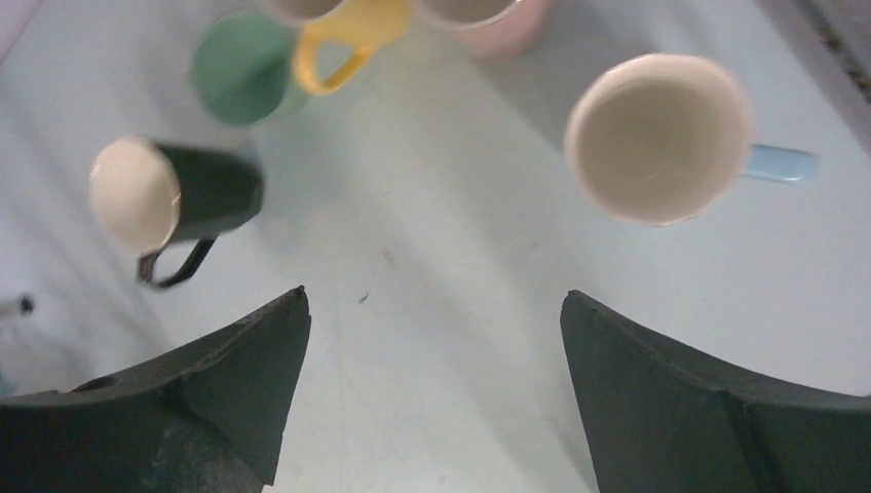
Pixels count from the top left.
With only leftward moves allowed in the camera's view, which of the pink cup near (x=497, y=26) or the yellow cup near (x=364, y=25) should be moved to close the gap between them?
the pink cup
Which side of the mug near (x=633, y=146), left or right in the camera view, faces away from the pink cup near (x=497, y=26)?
right
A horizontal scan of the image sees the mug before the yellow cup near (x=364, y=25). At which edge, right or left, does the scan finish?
left
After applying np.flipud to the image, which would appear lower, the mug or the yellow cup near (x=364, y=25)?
the yellow cup
